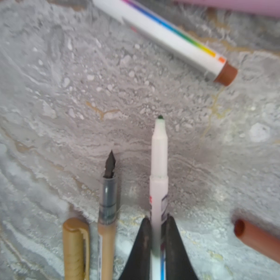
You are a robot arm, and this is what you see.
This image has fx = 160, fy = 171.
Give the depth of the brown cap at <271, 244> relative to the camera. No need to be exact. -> Its depth is about 8 cm.
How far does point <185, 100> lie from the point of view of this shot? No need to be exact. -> I'd estimate 8 cm.
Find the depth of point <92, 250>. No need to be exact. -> I'd estimate 13 cm.
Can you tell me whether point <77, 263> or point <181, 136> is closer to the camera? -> Point <181, 136> is nearer the lens.
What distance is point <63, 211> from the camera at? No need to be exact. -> Around 12 cm.
